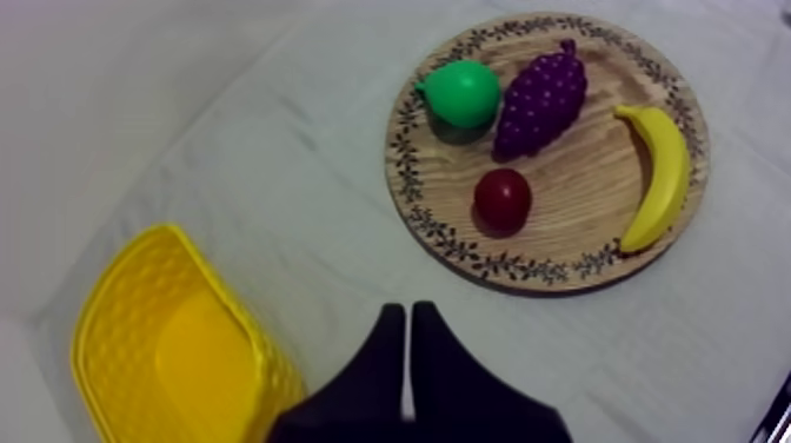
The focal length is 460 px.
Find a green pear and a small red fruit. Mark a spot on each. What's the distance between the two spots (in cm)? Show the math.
Green pear: pixel (462, 94), depth ≈ 40.7 cm
Small red fruit: pixel (503, 199), depth ≈ 36.4 cm
Gap in the image plane ≈ 10.3 cm
Depth gap = 40.7 − 36.4 = 4.3 cm
Total distance = √(gap in the image plane² + depth gap²) = √(10.3² + 4.3²) = 11.2 cm
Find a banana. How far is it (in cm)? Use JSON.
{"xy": [658, 177], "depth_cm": 32.9}
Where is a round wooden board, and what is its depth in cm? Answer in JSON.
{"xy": [577, 177], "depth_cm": 39.7}
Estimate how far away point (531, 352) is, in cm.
35.2
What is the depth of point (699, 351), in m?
0.303
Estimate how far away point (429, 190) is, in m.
0.431
